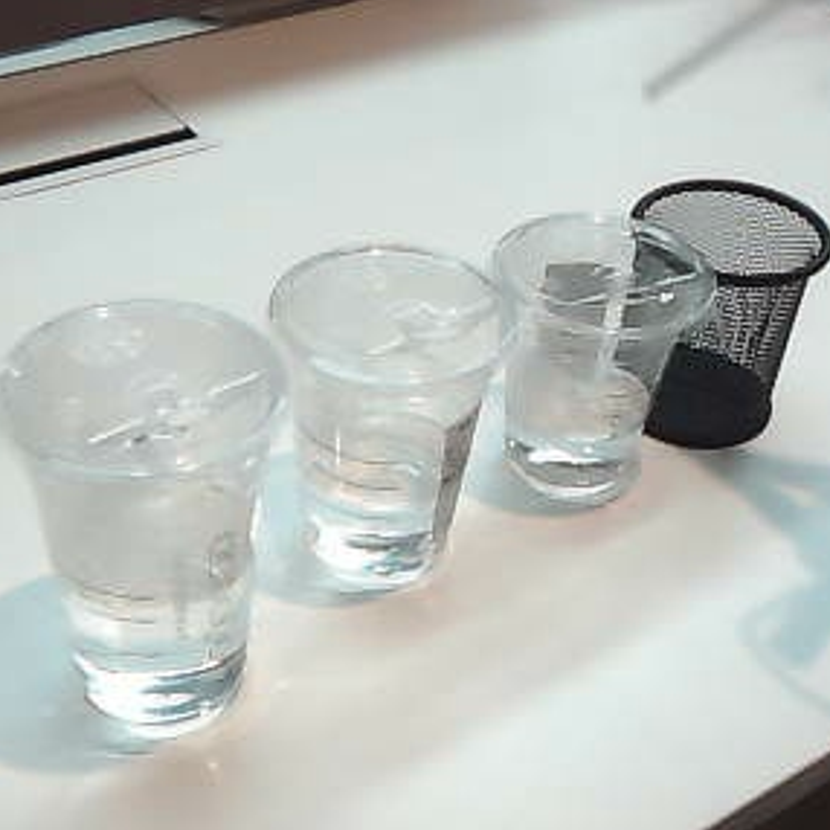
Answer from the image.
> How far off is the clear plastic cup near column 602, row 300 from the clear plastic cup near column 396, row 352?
About 10.8 cm.
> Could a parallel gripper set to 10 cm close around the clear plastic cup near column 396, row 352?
yes
